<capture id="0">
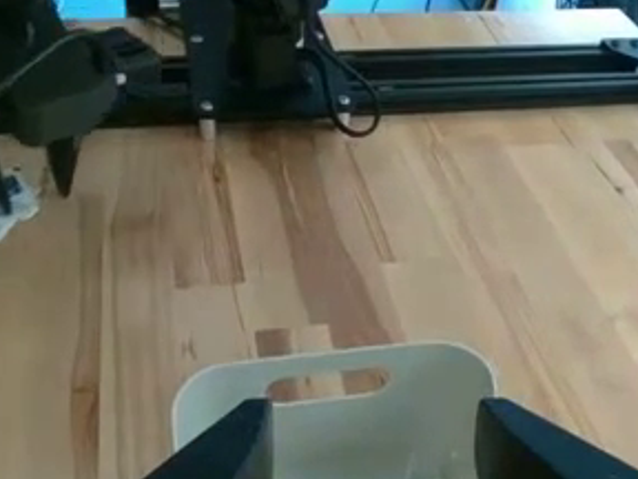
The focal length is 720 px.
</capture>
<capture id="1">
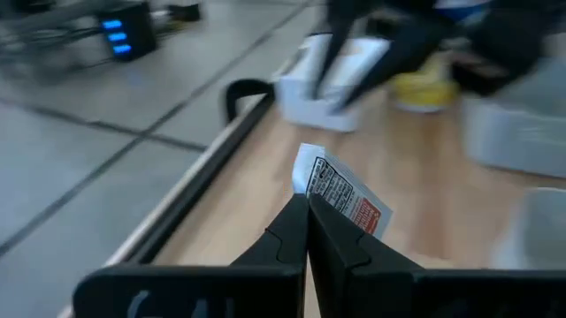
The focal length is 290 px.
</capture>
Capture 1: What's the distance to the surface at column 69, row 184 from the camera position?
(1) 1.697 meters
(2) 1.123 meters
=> (1)
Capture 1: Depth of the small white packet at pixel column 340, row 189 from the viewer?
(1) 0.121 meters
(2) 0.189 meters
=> (1)
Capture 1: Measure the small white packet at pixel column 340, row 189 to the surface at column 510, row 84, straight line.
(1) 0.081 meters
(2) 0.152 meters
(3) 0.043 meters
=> (2)
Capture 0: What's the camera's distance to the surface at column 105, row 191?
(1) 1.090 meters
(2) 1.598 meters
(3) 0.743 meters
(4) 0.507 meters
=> (4)
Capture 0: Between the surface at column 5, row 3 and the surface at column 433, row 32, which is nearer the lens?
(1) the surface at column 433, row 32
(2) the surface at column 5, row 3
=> (2)
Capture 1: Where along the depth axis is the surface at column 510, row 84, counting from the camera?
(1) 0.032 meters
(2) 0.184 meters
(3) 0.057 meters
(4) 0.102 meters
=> (2)
